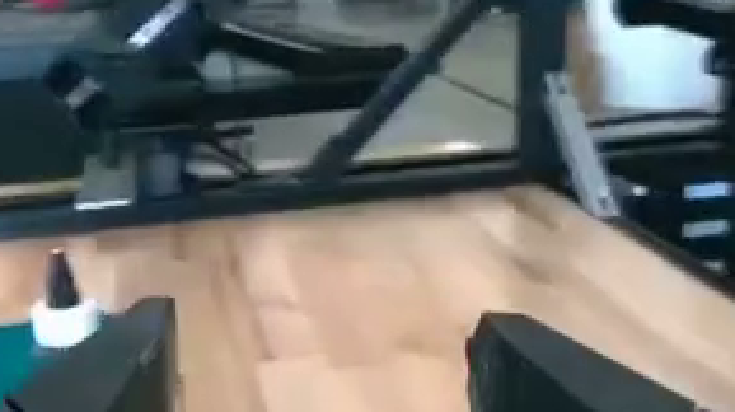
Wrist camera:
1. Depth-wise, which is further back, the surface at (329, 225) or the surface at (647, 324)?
the surface at (329, 225)
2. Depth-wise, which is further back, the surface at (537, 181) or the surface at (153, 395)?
the surface at (537, 181)
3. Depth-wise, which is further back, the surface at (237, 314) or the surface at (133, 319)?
the surface at (237, 314)
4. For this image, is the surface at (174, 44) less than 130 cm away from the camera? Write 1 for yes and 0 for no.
1
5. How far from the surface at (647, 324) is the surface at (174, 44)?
36.2 cm
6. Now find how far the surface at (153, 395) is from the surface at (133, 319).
1.3 cm
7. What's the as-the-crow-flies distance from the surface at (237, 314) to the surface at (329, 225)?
14.4 cm
